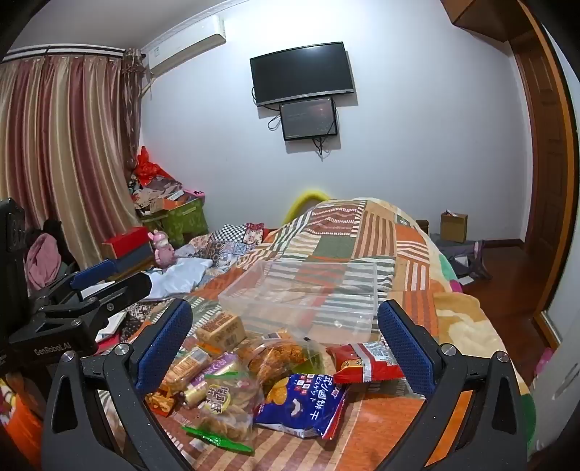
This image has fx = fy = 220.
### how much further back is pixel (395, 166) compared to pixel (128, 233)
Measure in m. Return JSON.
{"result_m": 0.38}

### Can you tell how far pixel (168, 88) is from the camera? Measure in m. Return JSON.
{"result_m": 1.61}

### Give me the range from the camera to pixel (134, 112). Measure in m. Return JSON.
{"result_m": 1.62}

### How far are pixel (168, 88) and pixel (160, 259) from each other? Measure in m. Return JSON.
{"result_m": 1.73}

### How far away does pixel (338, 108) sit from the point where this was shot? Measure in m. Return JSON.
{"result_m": 1.40}

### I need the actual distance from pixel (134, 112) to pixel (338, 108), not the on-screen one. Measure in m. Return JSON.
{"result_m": 1.95}

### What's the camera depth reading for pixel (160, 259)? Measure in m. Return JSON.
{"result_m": 1.11}

